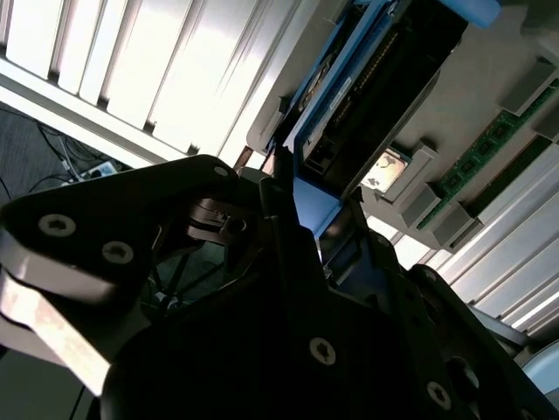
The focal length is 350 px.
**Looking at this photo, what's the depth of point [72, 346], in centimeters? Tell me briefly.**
Approximately 6.1 cm.

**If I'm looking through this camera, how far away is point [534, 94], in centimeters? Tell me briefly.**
Somewhere near 22.5 cm.

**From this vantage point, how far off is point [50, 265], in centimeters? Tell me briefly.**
The depth is 6.0 cm.

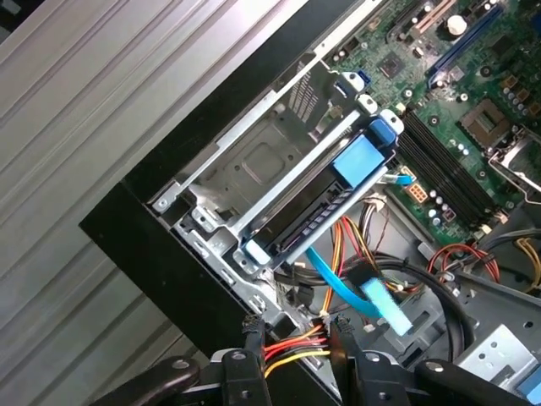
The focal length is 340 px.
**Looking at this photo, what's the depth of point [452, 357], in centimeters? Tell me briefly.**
Approximately 23.3 cm.

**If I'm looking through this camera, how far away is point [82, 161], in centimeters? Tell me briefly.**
Somewhere near 35.8 cm.

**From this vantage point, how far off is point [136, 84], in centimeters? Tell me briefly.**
The depth is 35.7 cm.

